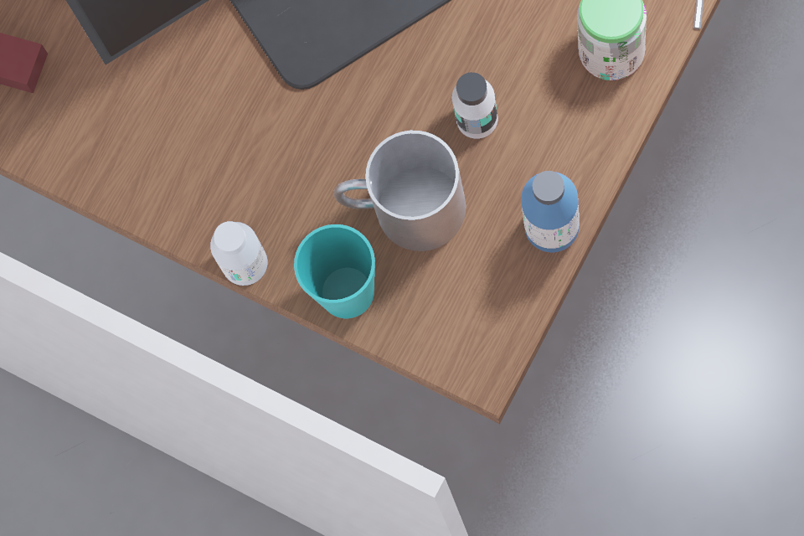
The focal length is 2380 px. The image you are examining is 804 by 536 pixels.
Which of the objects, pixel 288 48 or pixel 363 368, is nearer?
pixel 288 48

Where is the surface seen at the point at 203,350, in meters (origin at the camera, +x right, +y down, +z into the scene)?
(-0.263, 0.109, 3.157)

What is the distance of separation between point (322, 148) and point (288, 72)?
8.7cm

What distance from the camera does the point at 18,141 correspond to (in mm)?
2448

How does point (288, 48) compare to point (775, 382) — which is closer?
point (288, 48)

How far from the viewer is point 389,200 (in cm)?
239.3

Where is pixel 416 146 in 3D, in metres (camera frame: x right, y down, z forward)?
(0.014, -0.119, 2.335)

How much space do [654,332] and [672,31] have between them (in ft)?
2.517

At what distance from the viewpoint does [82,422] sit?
3.146 metres

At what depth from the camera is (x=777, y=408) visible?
3071 mm

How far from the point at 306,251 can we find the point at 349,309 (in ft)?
0.236

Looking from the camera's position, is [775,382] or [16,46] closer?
[16,46]

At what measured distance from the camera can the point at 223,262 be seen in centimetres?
232.0

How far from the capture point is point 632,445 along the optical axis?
3075 mm

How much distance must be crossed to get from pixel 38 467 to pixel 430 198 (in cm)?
96.1

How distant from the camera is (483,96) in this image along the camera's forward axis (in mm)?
2316

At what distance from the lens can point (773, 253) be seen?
122.99 inches
